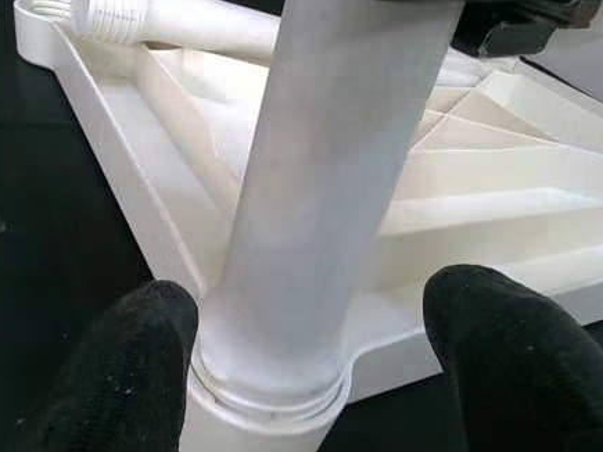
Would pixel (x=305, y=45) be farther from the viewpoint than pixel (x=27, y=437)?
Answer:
Yes
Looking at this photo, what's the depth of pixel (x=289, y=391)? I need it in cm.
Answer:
14.2 centimetres
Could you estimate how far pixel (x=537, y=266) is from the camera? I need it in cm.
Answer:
27.2 centimetres
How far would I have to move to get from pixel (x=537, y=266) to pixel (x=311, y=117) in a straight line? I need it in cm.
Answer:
20.0 centimetres
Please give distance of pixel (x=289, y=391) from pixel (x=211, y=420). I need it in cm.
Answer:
2.2 centimetres
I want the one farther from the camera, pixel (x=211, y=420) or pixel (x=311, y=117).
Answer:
Pixel (x=211, y=420)
